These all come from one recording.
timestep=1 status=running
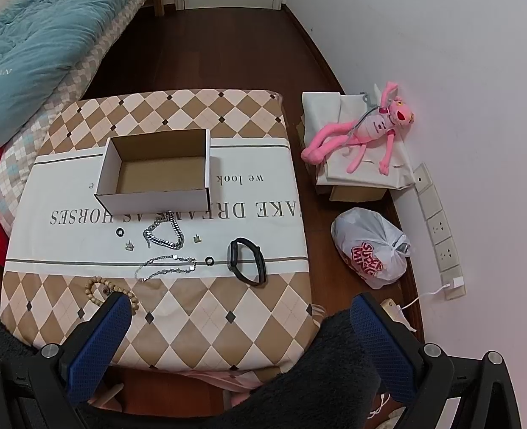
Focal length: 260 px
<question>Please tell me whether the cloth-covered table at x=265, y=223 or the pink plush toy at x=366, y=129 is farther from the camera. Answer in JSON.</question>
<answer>{"value": "pink plush toy"}</answer>
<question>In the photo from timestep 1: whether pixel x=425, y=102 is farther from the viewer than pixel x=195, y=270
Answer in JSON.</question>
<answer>{"value": true}</answer>
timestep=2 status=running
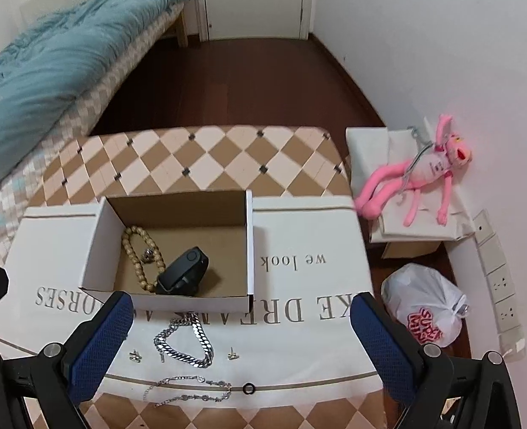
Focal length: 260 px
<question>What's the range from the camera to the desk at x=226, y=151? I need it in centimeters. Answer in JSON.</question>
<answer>{"value_cm": 41.5}</answer>
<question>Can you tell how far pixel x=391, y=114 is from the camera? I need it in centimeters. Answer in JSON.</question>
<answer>{"value_cm": 101.1}</answer>
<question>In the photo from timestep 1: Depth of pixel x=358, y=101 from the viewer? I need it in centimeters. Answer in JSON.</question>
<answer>{"value_cm": 94.2}</answer>
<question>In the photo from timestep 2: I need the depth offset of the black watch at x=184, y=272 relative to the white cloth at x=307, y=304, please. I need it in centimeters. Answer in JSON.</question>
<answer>{"value_cm": -4.1}</answer>
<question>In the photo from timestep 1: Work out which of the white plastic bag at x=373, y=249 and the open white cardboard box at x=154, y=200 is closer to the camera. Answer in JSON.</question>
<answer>{"value": "open white cardboard box"}</answer>
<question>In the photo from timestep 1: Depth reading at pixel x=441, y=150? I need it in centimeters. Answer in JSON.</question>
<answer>{"value_cm": 64.8}</answer>
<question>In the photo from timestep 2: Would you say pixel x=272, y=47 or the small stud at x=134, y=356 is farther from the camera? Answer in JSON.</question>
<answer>{"value": "pixel x=272, y=47"}</answer>
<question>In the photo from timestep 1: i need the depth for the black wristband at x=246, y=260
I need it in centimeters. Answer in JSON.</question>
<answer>{"value_cm": 39.6}</answer>
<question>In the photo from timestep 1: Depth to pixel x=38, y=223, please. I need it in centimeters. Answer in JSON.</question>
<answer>{"value_cm": 35.9}</answer>
